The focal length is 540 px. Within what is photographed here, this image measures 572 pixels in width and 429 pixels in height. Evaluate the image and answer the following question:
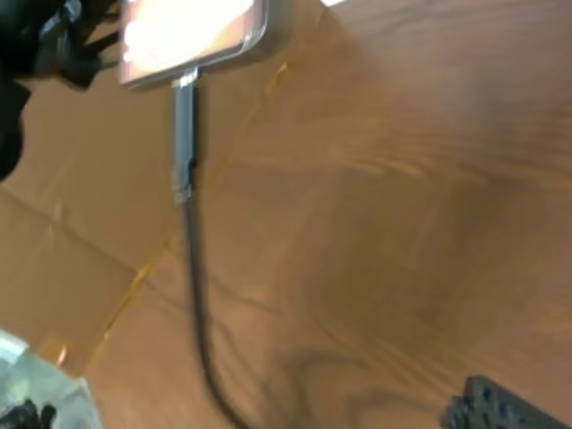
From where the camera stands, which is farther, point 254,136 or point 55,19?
point 254,136

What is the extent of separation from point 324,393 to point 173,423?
0.747 feet

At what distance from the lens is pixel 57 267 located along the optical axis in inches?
33.68

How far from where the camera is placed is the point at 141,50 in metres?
0.16

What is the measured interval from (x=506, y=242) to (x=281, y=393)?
232mm

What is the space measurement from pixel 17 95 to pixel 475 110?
1.352 feet

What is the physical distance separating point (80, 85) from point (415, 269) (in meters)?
0.30

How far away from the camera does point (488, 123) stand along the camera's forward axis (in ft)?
1.64

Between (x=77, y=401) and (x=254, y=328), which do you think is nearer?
(x=254, y=328)

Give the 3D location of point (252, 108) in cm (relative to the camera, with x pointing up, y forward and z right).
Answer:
(18.7, 96.2, -6.1)

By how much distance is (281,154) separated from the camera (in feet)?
2.58

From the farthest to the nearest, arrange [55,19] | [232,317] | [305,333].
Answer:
[232,317], [305,333], [55,19]

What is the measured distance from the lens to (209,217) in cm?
84.6

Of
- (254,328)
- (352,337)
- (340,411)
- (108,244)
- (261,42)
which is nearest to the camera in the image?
(261,42)

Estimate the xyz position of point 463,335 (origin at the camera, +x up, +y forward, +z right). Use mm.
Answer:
(-85, 387, 123)

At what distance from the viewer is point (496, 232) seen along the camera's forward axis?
1.378 ft

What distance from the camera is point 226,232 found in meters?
0.77

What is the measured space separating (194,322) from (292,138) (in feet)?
0.98

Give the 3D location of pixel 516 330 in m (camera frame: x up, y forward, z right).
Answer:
(-0.076, 0.361, 0.148)

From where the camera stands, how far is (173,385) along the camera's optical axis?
637 mm

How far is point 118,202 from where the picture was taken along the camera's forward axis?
34.51 inches

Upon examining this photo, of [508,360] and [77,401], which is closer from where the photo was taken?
[508,360]

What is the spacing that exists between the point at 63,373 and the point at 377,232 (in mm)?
670
